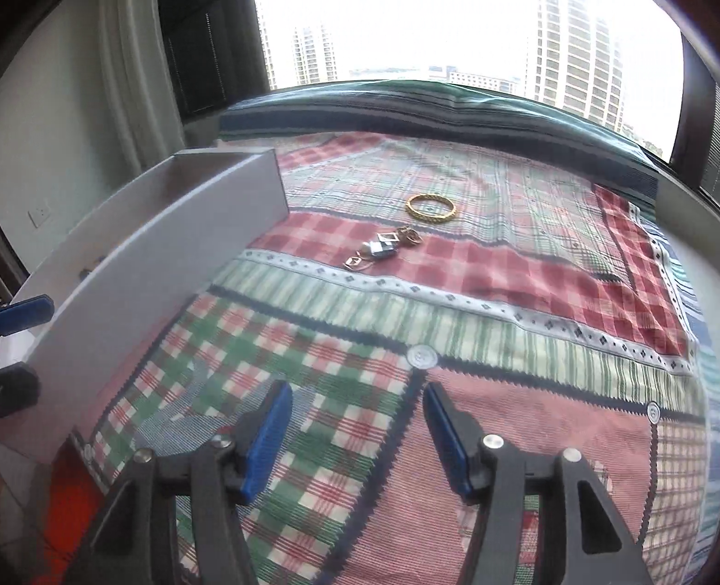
> depth check: the spot at pixel (258, 248) beyond the spot at pixel (579, 160)? True or false?
false
> What is the distance between the camera and the spot at pixel (228, 460) (millimetres)?
roughly 64mm
> Distance of the spot at pixel (290, 381) from the lens (millimetres)?
roughly 200mm
> Work out how much farther the spot at pixel (205, 405) lies from the camera than the spot at pixel (243, 459) does. [millimetres]
roughly 120mm
> Give me the depth of the spot at pixel (169, 213). [millimetres]
roughly 219mm
